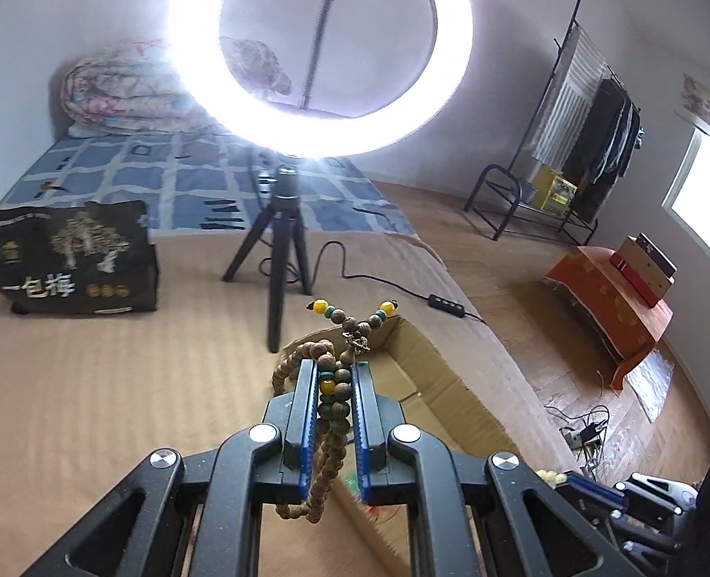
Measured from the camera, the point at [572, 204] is 203.5 centimeters away.
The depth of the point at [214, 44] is 18.3 centimeters.
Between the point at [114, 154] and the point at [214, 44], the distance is 70.1 centimeters.
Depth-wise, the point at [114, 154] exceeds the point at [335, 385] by 51.0 centimeters.
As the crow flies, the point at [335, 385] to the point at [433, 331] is 39.6 centimeters.
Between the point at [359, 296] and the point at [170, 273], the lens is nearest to the point at [170, 273].
